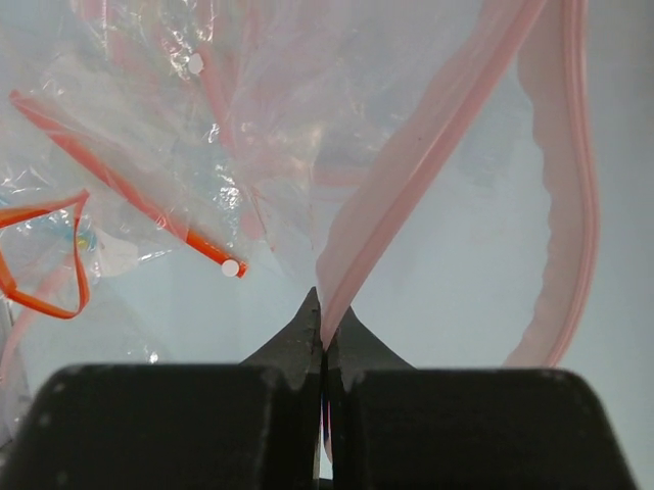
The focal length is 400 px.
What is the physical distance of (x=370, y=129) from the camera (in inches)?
13.00

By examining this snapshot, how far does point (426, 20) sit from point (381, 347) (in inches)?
11.50

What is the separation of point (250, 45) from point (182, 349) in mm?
295

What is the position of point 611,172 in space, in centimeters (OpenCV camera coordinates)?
(21.8, -5.5, 30.4)

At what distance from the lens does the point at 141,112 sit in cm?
34.4

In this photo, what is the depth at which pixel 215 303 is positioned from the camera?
39.3 centimetres

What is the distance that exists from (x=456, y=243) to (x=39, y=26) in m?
0.403

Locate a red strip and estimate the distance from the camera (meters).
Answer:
(134, 199), 0.363 meters

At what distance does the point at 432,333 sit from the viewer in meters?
0.362

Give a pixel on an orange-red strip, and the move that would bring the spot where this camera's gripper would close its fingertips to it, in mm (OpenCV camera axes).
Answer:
(79,253), offset (-200, -10, 180)

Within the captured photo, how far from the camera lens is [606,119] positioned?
0.973 ft

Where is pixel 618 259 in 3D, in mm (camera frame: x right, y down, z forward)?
(235, 13, 318)

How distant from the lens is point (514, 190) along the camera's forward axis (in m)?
0.321

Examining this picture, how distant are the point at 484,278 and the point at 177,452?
1.127ft

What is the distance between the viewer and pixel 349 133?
331 mm

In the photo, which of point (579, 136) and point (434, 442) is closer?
point (434, 442)

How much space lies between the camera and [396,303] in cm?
36.1

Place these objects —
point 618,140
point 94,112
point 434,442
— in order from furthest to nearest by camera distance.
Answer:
point 94,112 → point 618,140 → point 434,442

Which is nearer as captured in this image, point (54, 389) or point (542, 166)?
point (54, 389)
